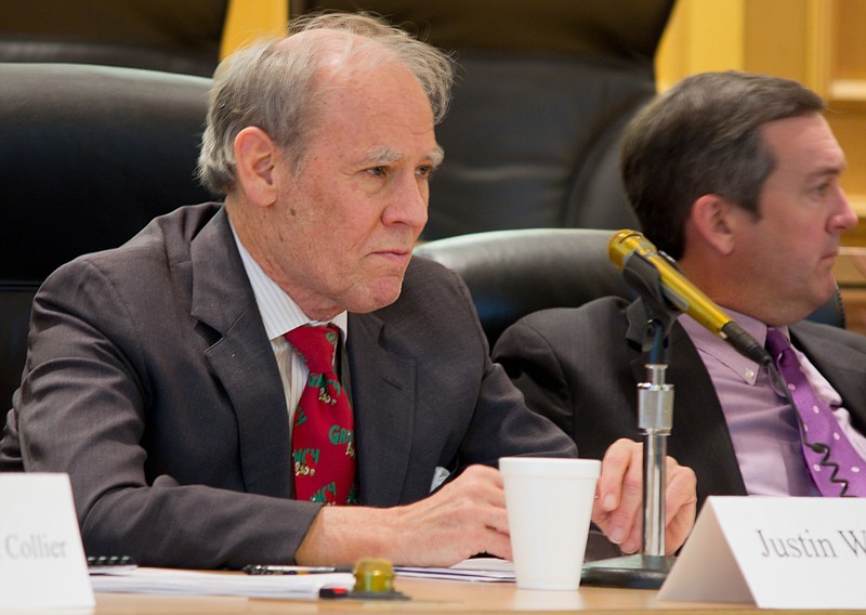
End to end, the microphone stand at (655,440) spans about 0.26 m.
